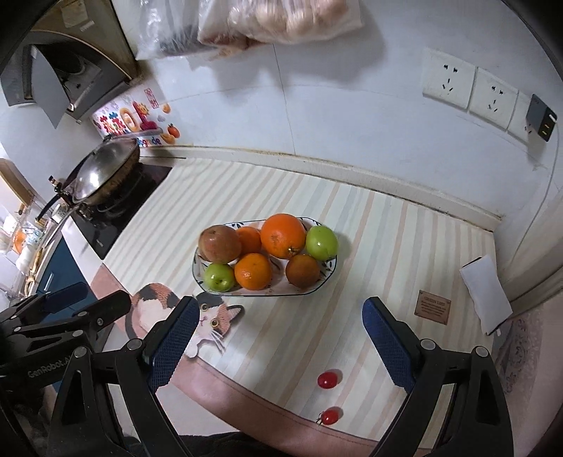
* **shallower of the lidded wok located at (102,172) and the small brown label located at (431,305):** The small brown label
* **the small brown label located at (431,305) to the oval patterned plate located at (325,275) dist:** 8.3 inches
* **the dark brownish fruit located at (302,270) depth (from camera):** 13.1 inches
* **the oval patterned plate located at (325,275) depth value:** 14.0 inches
* **the spot at pixel (132,231) depth estimate:** 21.6 inches
* **shallower of the spot at pixel (392,361) and the spot at pixel (370,122):** The spot at pixel (392,361)
* **the dark brownish fruit located at (302,270)–the spot at pixel (172,243) distance:** 13.3 inches
* **depth of the spot at pixel (367,232):** 16.2 inches
